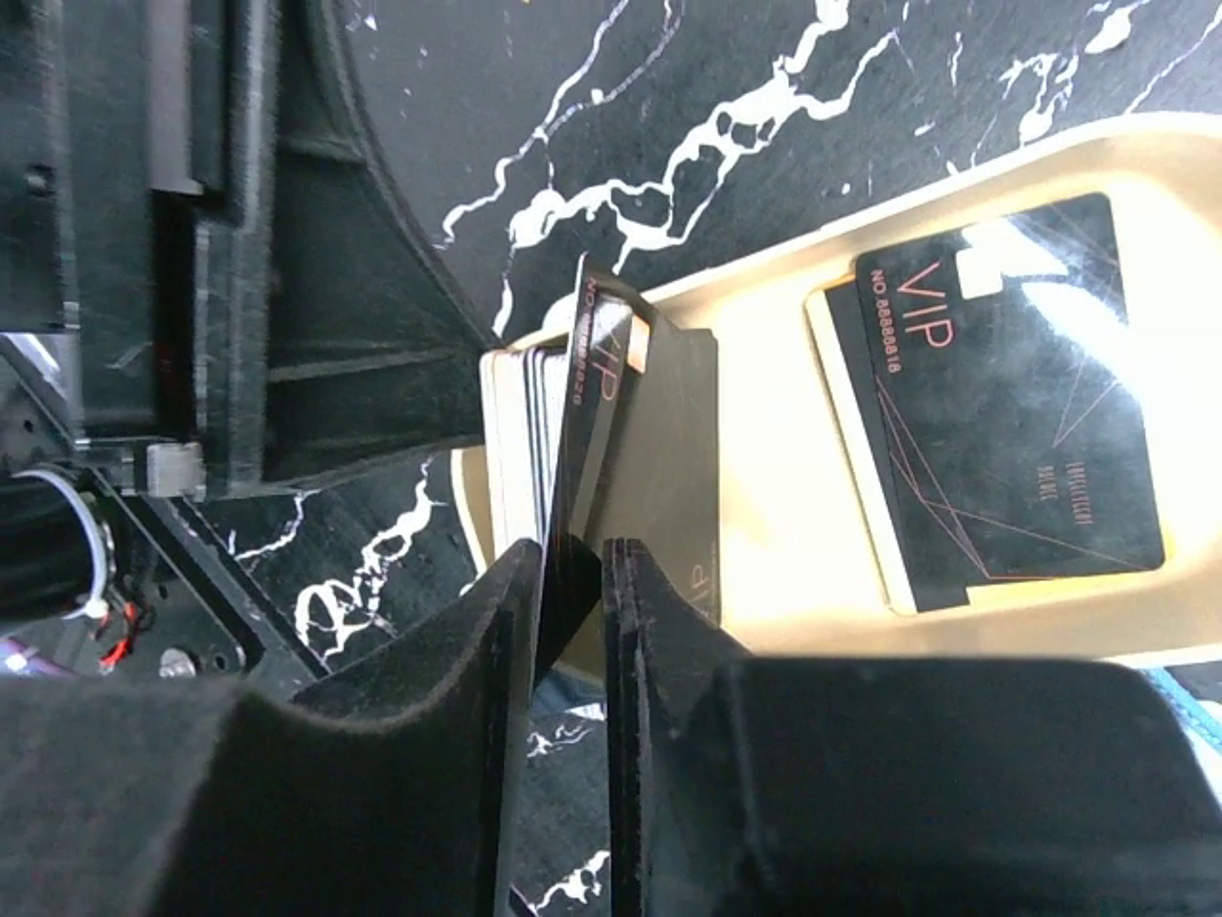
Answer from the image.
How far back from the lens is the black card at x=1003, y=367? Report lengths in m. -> 0.173 metres
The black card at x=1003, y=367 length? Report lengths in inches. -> 3.3 inches
